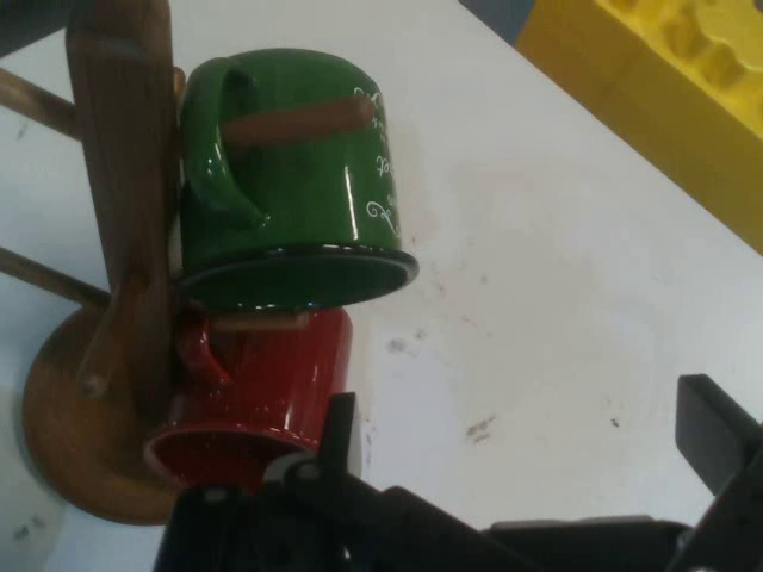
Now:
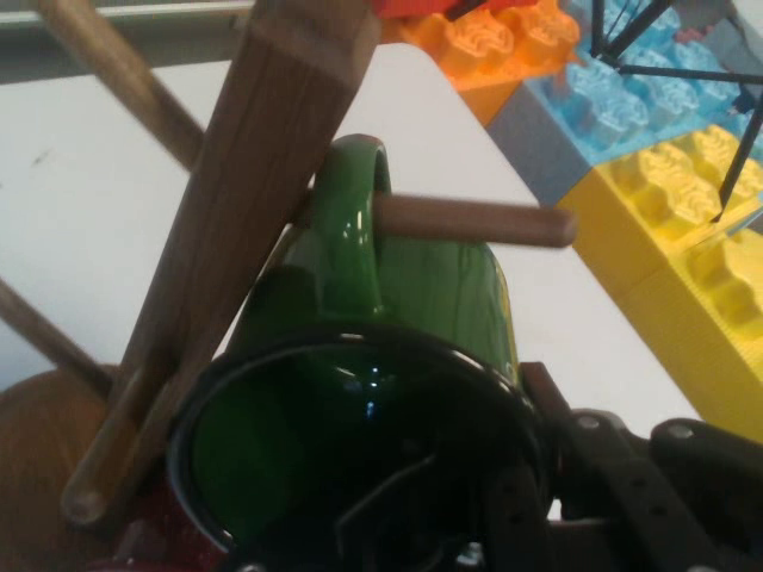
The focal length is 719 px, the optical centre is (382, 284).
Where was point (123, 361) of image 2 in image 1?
[110, 284]
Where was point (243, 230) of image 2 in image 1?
[135, 175]
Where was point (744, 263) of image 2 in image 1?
[720, 25]
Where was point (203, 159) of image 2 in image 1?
[83, 136]
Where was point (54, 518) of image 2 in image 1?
[129, 413]
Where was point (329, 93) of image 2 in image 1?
[139, 72]
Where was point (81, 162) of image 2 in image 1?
hidden
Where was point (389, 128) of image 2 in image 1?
out of view
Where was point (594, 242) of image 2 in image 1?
[574, 44]
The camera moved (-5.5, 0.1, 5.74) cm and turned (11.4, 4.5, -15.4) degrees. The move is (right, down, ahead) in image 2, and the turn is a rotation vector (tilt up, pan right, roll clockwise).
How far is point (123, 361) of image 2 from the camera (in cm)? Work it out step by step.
In image 1: (110, 284)
Lens distortion: small
Corrected for the turn = (110, 284) rotated by (-11.4, -4.5, 15.4) degrees = (32, 346)
Disparity in x = 32 - 123 = -91 px
Pixels from centre = 32 - 382 = -350 px
Depth = (focal length × move right - pixels from centre × move ahead) / disparity = (719 × (-5.5) - (-350) × 5.74) / (-91) = (-3954.5 - (-2009)) / (-91) = -1945.5 / (-91) = 21.4 cm
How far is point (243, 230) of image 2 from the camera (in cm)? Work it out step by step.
In image 1: (135, 175)
Lens distortion: small
Corrected for the turn = (135, 175) rotated by (-11.4, -4.5, 15.4) degrees = (96, 246)
Disparity in x = 96 - 243 = -147 px
Pixels from centre = 96 - 382 = -286 px
Depth = (focal length × move right - pixels from centre × move ahead) / disparity = (719 × (-5.5) - (-286) × 5.74) / (-147) = (-3954.5 - (-1641.64)) / (-147) = -2312.86 / (-147) = 15.7 cm
